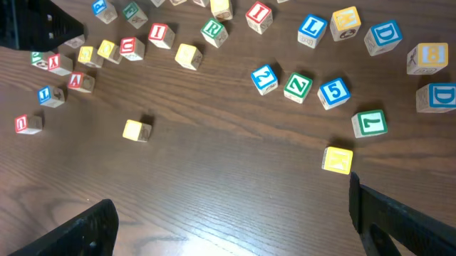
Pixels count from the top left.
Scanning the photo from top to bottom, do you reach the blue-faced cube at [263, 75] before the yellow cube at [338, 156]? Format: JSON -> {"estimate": "yes"}
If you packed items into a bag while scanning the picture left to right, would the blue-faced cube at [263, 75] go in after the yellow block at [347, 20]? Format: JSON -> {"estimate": "no"}
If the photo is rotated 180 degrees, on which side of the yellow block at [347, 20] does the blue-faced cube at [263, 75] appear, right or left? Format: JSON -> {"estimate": "right"}
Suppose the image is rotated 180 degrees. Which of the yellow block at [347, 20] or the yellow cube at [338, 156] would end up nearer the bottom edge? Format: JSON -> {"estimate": "the yellow block"}
